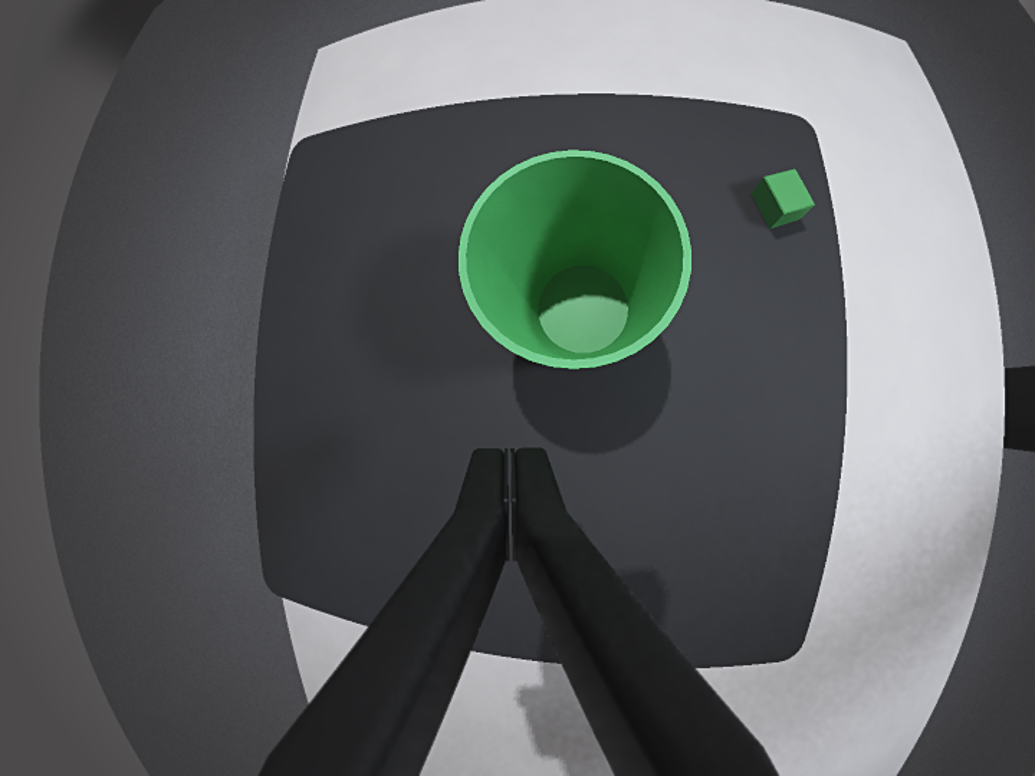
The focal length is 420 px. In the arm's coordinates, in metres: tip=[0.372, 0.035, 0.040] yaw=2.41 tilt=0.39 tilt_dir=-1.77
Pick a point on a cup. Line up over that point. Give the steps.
Cup: at (574, 259)
Where the gripper would land: (557, 432)
Error right in the picture ≈ 0.014 m
Error up in the picture ≈ 0.101 m
Picture right, in the arm's axes = (cos(yaw), sin(yaw)) = (cos(2.41), sin(2.41)) = (-0.744, 0.668)
Picture up, in the arm's axes = (-sin(yaw), cos(yaw)) = (-0.668, -0.744)
Move = error right * picture right + error up * picture up = 0.014 * (-0.744, 0.668) + 0.101 * (-0.668, -0.744) = (-0.078, -0.066) m
Goal = tip + move = (0.372, 0.035) + (-0.078, -0.066) = (0.294, -0.031) m
Distance to move = sqrt((-0.078)^2 + (-0.066)^2) = 0.102 m
Lined up before moving (within 0.02 m)? 0.102 >= 0.02, so no
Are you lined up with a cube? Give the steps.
Cube: at (782, 199)
Where the gripper would land: (557, 432)
Error right in the picture ≈ 0.145 m
Error up in the picture ≈ 0.137 m
Picture right, in the arm's axes = (cos(yaw), sin(yaw)) = (cos(2.41), sin(2.41)) = (-0.744, 0.668)
Picture up, in the arm's axes = (-sin(yaw), cos(yaw)) = (-0.668, -0.744)
Move = error right * picture right + error up * picture up = 0.145 * (-0.744, 0.668) + 0.137 * (-0.668, -0.744) = (-0.199, -0.005) m
Goal = tip + move = (0.372, 0.035) + (-0.199, -0.005) = (0.173, 0.030) m
Distance to move = sqrt((-0.199)^2 + (-0.005)^2) = 0.199 m
Lined up (within 0.02 m)? 0.199 >= 0.02, so no
